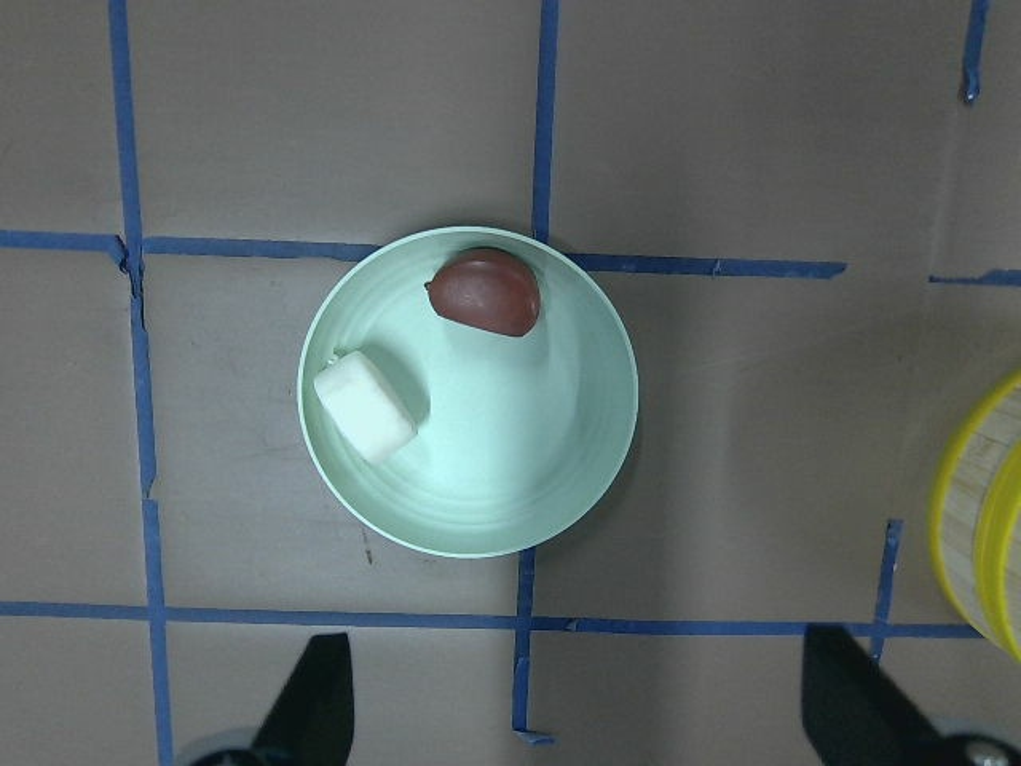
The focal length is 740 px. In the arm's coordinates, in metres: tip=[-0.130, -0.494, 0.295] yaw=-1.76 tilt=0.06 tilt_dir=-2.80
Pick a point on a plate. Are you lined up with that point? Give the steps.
Plate: pixel (527, 418)
Where the gripper would land: (523, 399)
Error right in the image ≈ 0.002 m
Error up in the image ≈ -0.013 m
Image right, in the arm's axes = (cos(yaw), sin(yaw)) = (cos(-1.76), sin(-1.76)) = (-0.188, -0.982)
Image up, in the arm's axes = (-sin(yaw), cos(yaw)) = (0.982, -0.188)
Move = error right × image right + error up × image up = 0.002 × (-0.188, -0.982) + (-0.013) × (0.982, -0.188) = (-0.013, 0.000) m
New position = tip + move = (-0.130, -0.494) + (-0.013, 0.000) = (-0.143, -0.494) m
Length of the move = √((-0.013)² + 0.000²) = 0.013 m
Lined up (within 0.02 m)? 0.013 < 0.02, so yes
